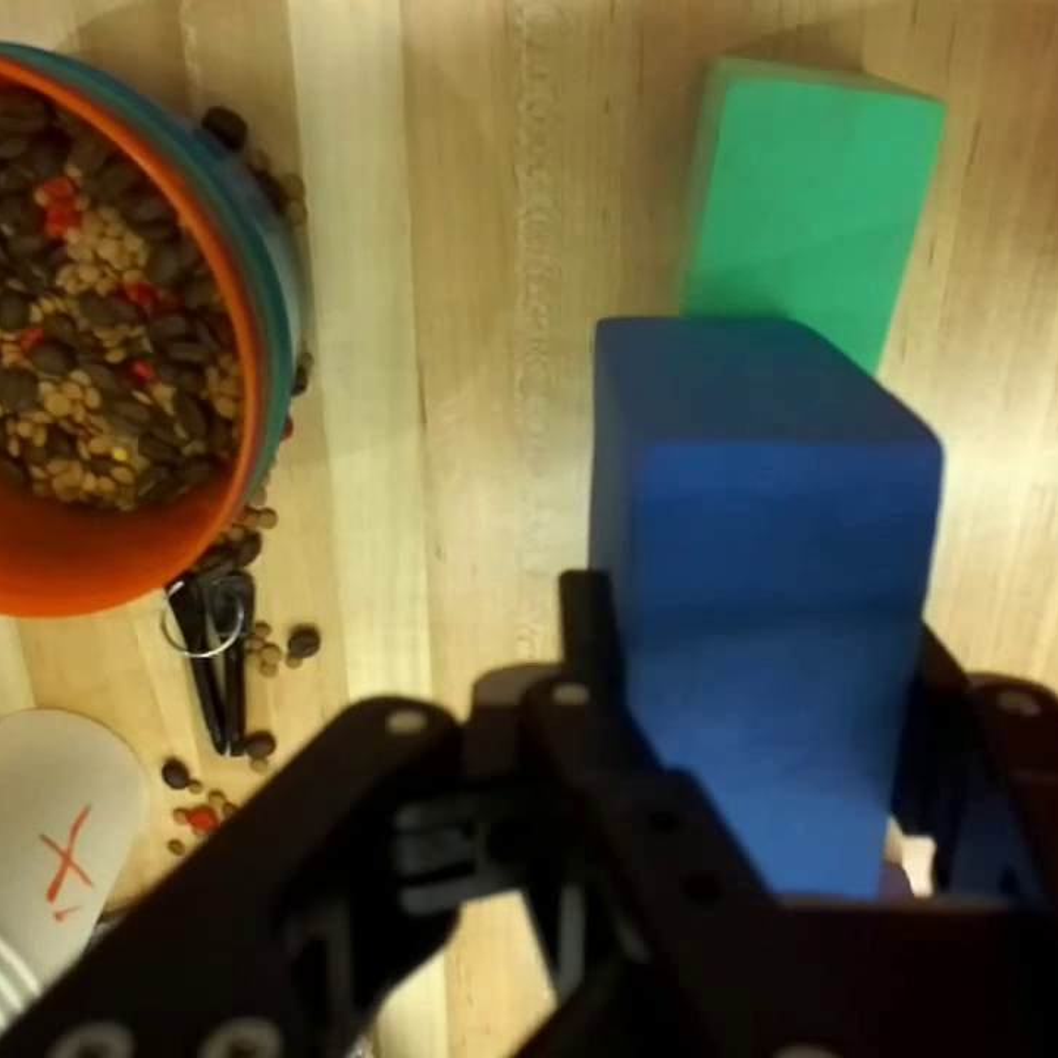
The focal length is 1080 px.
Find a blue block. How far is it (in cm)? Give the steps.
Location: (769, 465)
Opposite edges: (616, 603), (920, 612)
Size in pixels = √((920 - 616)² + (612 - 603)²) = 304 px
Real size ≈ 3.6 cm
Depth = focal length · real size / size in pixels = 1080 · 3.6 / 304 = 12.8 cm
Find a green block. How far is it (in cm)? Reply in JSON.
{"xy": [814, 152], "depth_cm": 18.0}
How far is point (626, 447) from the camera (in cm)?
13.1
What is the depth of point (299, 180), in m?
0.27
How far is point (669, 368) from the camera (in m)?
0.16
